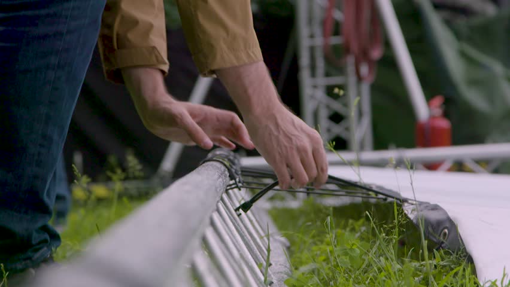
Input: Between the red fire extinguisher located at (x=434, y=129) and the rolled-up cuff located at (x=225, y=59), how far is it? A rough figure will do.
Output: 3.1 m or so.
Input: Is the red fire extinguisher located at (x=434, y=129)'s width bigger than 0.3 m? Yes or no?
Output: no
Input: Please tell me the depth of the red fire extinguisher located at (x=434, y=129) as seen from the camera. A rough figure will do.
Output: Maybe 4.8 m.
